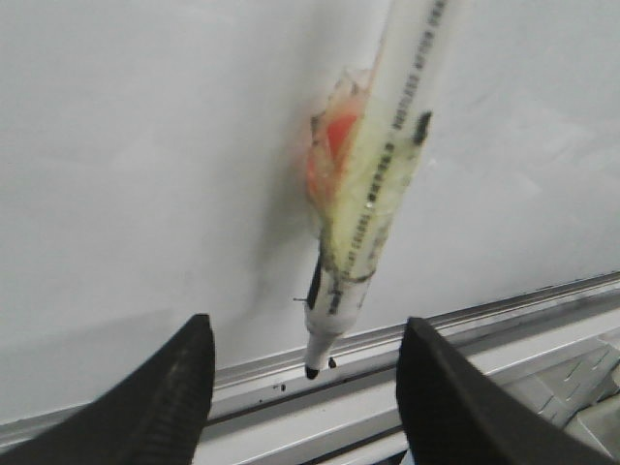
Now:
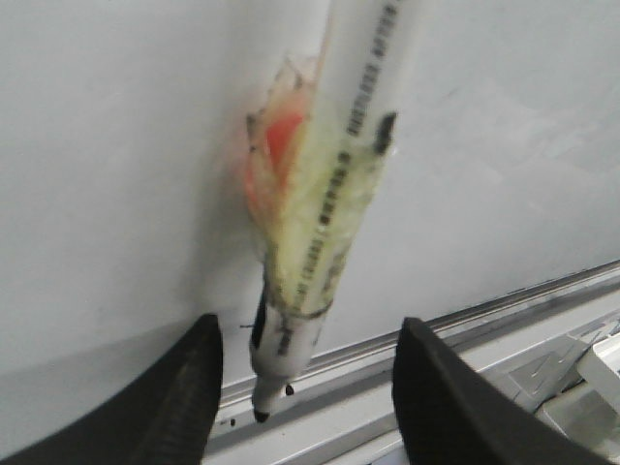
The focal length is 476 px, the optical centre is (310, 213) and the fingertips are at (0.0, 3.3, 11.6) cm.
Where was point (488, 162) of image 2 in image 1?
[519, 165]
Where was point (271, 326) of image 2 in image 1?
[325, 289]
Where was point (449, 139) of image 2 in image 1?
[481, 141]
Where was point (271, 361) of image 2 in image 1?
[323, 320]
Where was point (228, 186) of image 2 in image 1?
[293, 175]
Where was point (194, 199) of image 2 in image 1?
[266, 184]
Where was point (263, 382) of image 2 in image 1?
[316, 339]
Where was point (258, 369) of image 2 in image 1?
[311, 328]
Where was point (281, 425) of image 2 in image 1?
[322, 402]
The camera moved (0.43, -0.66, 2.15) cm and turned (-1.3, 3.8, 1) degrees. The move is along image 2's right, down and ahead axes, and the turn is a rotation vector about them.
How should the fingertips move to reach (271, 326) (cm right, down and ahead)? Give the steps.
Match in image 1: (325, 289)
Lens distortion: small
Corrected for the turn = (325, 289) rotated by (1.3, -3.8, -1) degrees = (295, 278)
Disparity in y = 278 - 326 = -48 px
Pixels from centre = 278 - 213 = 65 px
Depth = (focal length · move down - pixels from centre · move ahead) / disparity = (476 · (-0.66) - 65 · 2.15) / (-48) = (-314.16 - 139.75) / (-48) = -453.91 / (-48) = 9.5 cm
Right of the camera = (x - centre x) · depth / focal length = (271 - 310) · 9.5 / 476 = -0.8 cm
Down from the camera = (y - centre y) · depth / focal length = (326 - 213) · 9.5 / 476 = 2.3 cm
From the fingertips = (right, down, depth) - fingertips = (-0.8, 2.3, 9.5) - (0.0, 3.3, 11.6) = (-0.8, -1.0, -2.1) cm
Would closing now pinch that exact spot? maybe
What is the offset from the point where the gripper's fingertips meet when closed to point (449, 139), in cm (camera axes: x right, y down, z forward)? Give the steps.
Match in image 1: (481, 141)
Lens distortion: small
Corrected for the turn = (481, 141) rotated by (1.3, -3.8, -1) degrees = (445, 129)
Disparity in y = 129 - 139 = -10 px
Pixels from centre = 129 - 213 = -84 px
Depth = (focal length · move down - pixels from centre · move ahead) / disparity = (476 · (-0.66) - (-84) · 2.15) / (-10) = (-314.16 - (-180.6)) / (-10) = -133.56 / (-10) = 13.4 cm
Right of the camera = (x - centre x) · depth / focal length = (449 - 310) · 13.4 / 476 = 3.9 cm
Down from the camera = (y - centre y) · depth / focal length = (139 - 213) · 13.4 / 476 = -2.1 cm
From the fingertips = (right, down, depth) - fingertips = (3.9, -2.1, 13.4) - (0.0, 3.3, 11.6) = (3.9, -5.4, 1.8) cm
Would closing now pinch that exact spot? no
